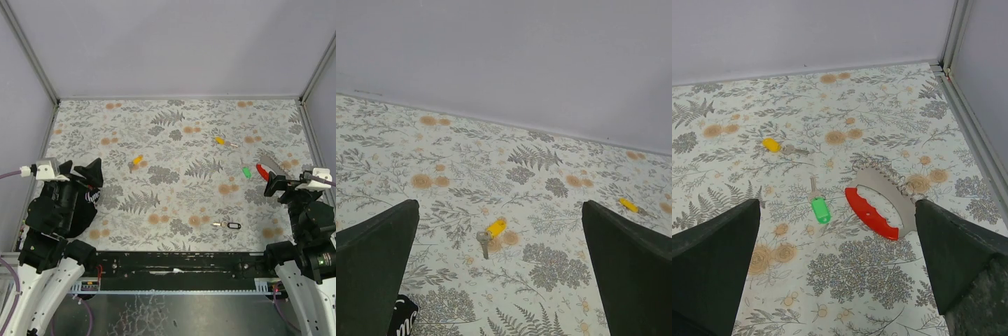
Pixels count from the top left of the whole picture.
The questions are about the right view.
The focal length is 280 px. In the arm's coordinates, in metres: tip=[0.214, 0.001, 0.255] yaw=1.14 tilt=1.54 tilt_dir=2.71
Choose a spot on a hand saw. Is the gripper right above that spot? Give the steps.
Hand saw: at (872, 212)
Spot straight below the gripper: (854, 307)
Offset right in the picture: about 0.033 m
Offset up in the picture: about 0.135 m
Picture right, in the arm's axes = (cos(yaw), sin(yaw)) = (cos(1.14), sin(1.14)) = (0.418, 0.909)
Picture up, in the arm's axes = (-sin(yaw), cos(yaw)) = (-0.909, 0.418)
Move = offset right * picture right + offset up * picture up = 0.033 * (0.418, 0.909) + 0.135 * (-0.909, 0.418) = (-0.109, 0.086) m
Target = tip + move = (0.214, 0.001) + (-0.109, 0.086) = (0.105, 0.087) m
Length of the move = sqrt((-0.109)^2 + 0.086^2) = 0.139 m
Lined up (within 0.02 m)? 0.139 >= 0.02, so no
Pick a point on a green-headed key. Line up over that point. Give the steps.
Green-headed key: at (819, 209)
Spot straight below the gripper: (854, 307)
Offset right in the picture: about -0.051 m
Offset up in the picture: about 0.144 m
Picture right, in the arm's axes = (cos(yaw), sin(yaw)) = (cos(1.14), sin(1.14)) = (0.418, 0.909)
Picture up, in the arm's axes = (-sin(yaw), cos(yaw)) = (-0.909, 0.418)
Move = offset right * picture right + offset up * picture up = -0.051 * (0.418, 0.909) + 0.144 * (-0.909, 0.418) = (-0.152, 0.014) m
Target = tip + move = (0.214, 0.001) + (-0.152, 0.014) = (0.062, 0.015) m
Length of the move = sqrt((-0.152)^2 + 0.014^2) = 0.153 m
Already lined up (within 0.02 m)? 0.153 >= 0.02, so no
